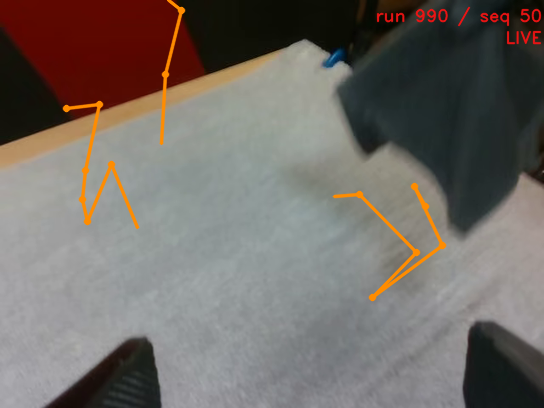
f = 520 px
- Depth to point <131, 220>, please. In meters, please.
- ~0.448 m
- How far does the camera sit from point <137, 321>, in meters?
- ~0.383 m
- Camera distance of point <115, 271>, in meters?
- ~0.410 m
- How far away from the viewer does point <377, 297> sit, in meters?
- ~0.403 m
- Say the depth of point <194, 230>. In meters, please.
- ~0.445 m
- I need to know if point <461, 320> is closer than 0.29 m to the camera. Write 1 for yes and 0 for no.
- 0
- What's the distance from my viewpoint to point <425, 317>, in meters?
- ~0.395 m
